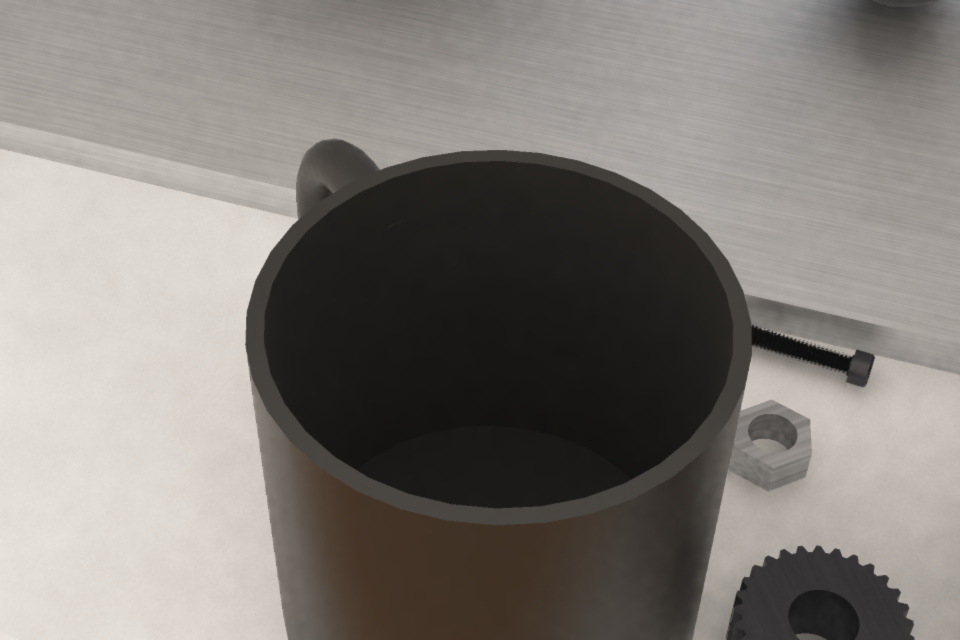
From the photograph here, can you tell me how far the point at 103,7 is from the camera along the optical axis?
43.5cm

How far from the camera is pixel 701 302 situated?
0.924 ft

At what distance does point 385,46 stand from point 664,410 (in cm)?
15.6

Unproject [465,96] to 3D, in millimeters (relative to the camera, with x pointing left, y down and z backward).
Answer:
(4, -57, -411)

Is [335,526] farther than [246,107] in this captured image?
No

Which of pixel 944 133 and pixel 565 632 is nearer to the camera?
pixel 565 632

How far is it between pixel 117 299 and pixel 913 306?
0.598 feet

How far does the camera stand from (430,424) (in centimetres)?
34.2

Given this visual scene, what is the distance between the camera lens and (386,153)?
0.396 metres

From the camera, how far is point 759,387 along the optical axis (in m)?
0.360

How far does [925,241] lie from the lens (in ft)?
1.240

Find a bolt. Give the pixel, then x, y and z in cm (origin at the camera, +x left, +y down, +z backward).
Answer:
(823,357), at (-7.7, 0.8, -35.9)

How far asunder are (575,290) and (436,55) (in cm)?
13.3

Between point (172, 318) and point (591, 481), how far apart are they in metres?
0.106

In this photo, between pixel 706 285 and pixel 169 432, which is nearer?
pixel 706 285

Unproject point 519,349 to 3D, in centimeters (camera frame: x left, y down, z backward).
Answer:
(-0.8, 0.6, -32.7)

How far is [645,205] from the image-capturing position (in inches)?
11.19

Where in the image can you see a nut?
(776, 429)

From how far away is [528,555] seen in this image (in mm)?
243
